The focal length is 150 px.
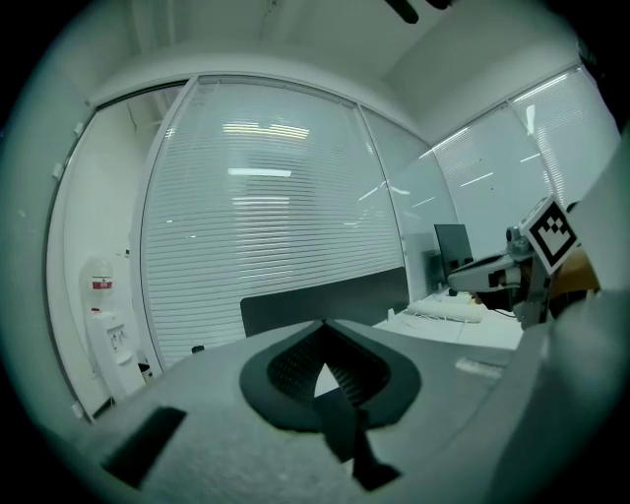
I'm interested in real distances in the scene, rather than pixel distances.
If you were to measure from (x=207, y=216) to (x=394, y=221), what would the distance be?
91.9 centimetres

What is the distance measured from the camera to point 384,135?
95.8cm

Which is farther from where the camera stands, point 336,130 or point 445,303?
point 336,130

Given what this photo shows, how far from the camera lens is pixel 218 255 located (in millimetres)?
452

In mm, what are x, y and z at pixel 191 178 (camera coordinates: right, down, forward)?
(-489, -277, 436)

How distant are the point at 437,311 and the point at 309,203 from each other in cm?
75.0

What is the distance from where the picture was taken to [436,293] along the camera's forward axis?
0.827 m

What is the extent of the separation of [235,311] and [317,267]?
342 millimetres

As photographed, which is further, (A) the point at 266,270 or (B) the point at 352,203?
(B) the point at 352,203

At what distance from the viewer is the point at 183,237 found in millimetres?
410

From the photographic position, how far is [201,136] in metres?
0.457

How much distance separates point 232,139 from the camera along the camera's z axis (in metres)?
0.515

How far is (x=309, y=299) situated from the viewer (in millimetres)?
522

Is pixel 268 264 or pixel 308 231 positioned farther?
pixel 308 231

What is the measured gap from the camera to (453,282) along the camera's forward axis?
0.169 metres

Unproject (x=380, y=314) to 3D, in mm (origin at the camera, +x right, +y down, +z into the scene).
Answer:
(293, 304, 642)

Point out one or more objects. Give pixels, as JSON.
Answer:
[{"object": "mat", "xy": [345, 433]}]

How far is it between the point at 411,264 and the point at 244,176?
3.290 ft
